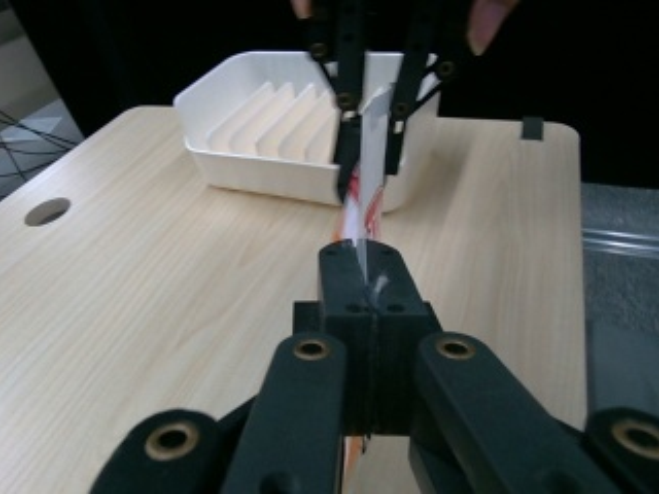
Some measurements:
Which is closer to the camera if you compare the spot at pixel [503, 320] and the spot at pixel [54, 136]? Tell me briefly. Closer: the spot at pixel [503, 320]
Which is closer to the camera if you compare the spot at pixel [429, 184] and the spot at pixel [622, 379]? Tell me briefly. Closer: the spot at pixel [622, 379]
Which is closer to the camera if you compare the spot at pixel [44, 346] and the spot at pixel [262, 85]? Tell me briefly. Closer: the spot at pixel [44, 346]
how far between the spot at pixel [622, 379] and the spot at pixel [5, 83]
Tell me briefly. That's roughly 209.0 cm.
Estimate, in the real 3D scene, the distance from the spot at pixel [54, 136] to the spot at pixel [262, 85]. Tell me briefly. That's roughly 171.2 cm.
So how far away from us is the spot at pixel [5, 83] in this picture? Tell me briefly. Somewhere near 165.5 cm.
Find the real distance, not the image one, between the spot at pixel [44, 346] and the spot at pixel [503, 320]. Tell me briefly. roughly 33.7 cm
